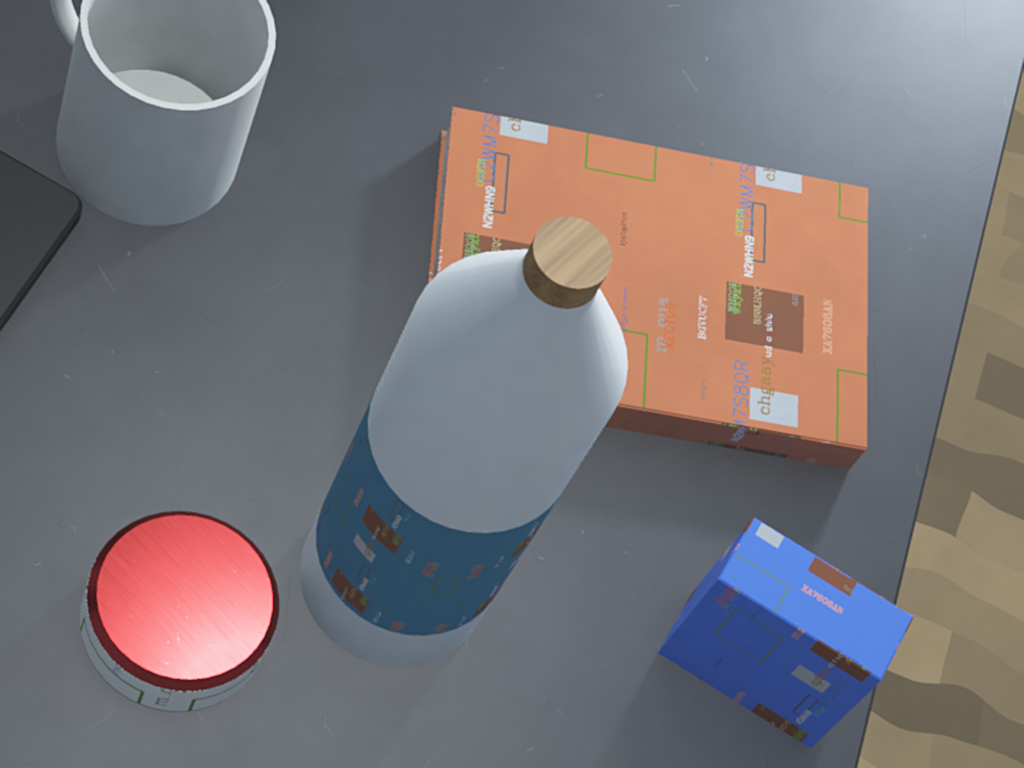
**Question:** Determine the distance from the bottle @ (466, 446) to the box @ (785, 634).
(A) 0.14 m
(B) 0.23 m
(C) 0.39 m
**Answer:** (B)

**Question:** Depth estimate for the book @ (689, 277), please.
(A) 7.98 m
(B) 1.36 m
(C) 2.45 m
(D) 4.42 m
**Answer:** (B)

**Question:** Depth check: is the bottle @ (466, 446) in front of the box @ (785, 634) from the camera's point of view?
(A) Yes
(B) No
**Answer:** (A)

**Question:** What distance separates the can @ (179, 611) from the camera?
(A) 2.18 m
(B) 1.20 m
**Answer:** (B)

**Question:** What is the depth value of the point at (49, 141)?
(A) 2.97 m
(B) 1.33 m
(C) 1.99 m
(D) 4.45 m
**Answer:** (B)

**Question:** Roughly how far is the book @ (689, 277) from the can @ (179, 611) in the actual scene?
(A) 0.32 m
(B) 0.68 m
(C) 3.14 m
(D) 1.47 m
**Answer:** (A)

